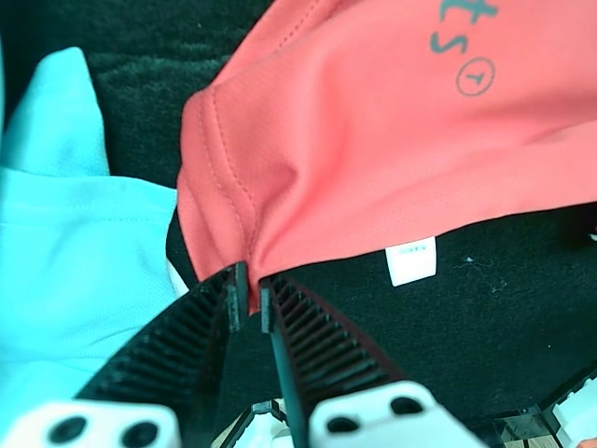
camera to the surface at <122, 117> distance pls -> I'd say 17 centimeters.
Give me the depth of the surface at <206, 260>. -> It's about 16 centimeters away.
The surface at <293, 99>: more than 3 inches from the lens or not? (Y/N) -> Y.
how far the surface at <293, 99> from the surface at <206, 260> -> roughly 7 centimeters
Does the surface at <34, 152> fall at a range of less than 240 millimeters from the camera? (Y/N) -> Y.
